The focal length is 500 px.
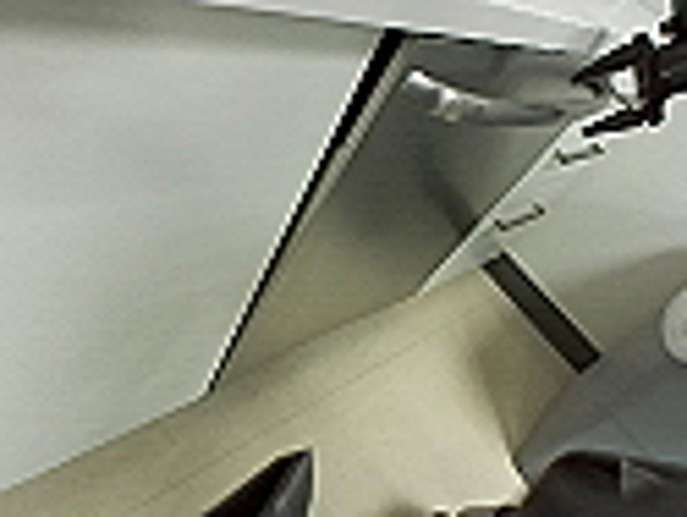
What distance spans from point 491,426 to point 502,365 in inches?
8.95

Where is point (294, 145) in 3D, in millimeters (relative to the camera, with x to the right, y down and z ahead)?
(-48, -111, 497)

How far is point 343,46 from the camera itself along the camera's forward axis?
424mm

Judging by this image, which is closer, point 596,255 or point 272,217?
point 272,217

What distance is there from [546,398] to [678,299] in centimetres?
56.7

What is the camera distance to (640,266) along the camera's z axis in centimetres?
138.5

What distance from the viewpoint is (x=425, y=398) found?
4.158ft

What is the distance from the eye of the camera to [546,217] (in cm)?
153.4

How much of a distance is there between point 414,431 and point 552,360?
0.657 m

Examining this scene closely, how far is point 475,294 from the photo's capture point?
1.643m

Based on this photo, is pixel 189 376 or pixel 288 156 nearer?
pixel 288 156

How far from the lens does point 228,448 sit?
99.3 cm

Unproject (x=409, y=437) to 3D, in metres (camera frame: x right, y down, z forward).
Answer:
(0.157, 0.425, 1.174)

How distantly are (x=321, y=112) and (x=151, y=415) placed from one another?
0.635 meters

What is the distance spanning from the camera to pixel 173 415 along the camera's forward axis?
994 millimetres

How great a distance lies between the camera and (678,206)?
4.161 feet

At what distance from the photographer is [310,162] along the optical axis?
53.6cm

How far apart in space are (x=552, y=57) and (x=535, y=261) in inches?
42.55

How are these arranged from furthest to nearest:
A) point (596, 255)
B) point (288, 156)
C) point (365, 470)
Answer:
point (596, 255) > point (365, 470) > point (288, 156)

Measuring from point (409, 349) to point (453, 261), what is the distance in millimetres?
269

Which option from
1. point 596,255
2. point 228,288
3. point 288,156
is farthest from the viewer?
point 596,255

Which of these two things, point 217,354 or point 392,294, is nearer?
point 217,354

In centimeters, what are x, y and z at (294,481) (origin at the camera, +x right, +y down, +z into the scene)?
(-0.9, 4.3, 9.8)
